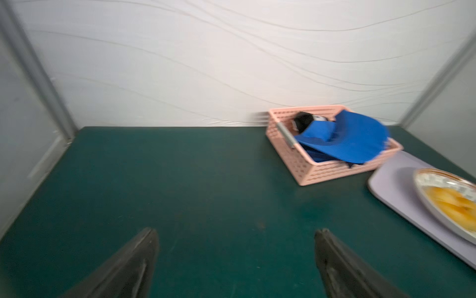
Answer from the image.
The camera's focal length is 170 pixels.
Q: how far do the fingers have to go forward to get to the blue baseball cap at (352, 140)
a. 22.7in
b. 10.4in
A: b
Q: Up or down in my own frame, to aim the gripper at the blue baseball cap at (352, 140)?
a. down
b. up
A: a
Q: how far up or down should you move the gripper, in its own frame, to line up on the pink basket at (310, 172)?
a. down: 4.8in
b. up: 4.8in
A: a
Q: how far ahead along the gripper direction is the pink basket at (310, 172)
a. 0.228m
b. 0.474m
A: a
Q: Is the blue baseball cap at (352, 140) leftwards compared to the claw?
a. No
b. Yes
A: a
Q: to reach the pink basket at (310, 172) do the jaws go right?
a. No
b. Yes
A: b
